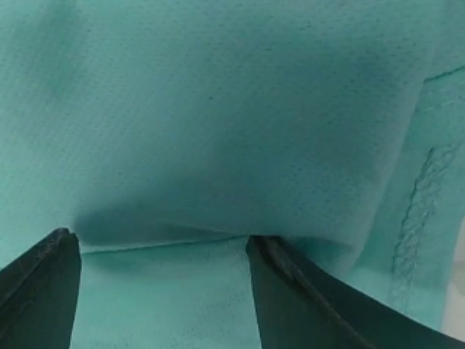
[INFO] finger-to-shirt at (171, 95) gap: 4.1 cm
